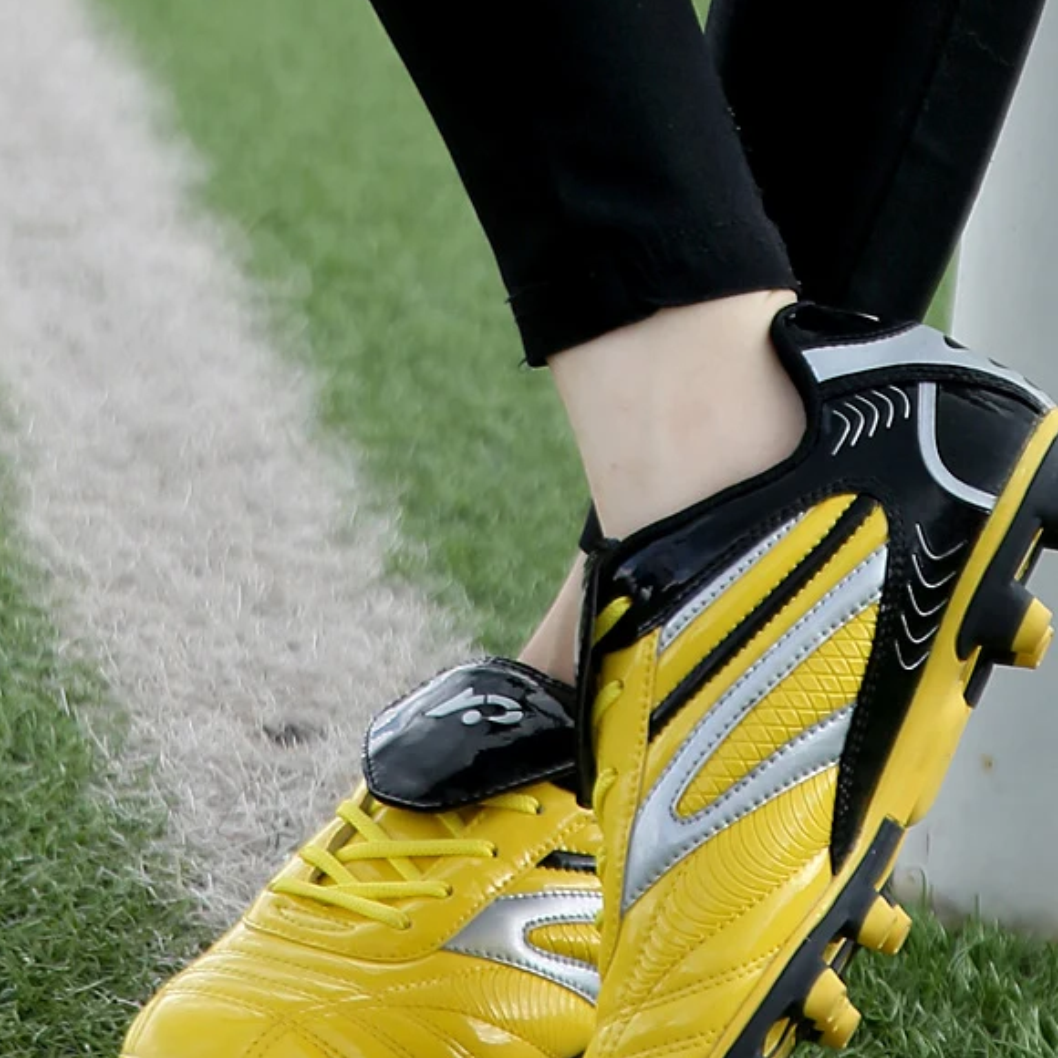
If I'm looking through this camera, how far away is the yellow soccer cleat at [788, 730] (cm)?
85.9
